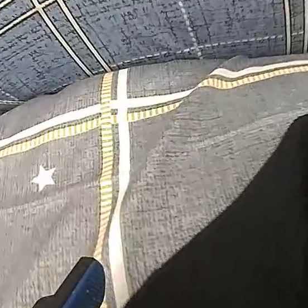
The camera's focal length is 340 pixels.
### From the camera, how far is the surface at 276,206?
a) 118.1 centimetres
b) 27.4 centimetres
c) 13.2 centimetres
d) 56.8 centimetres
c)

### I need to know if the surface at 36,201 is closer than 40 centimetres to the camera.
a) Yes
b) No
a)

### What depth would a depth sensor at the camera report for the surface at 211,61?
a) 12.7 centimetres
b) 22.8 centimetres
b)

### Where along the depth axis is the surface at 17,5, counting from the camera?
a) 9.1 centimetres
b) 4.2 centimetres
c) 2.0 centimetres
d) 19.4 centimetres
d)

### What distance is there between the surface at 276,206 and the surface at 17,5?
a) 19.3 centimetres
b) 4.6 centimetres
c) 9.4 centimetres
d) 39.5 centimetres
a)

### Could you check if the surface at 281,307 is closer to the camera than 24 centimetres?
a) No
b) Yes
b)

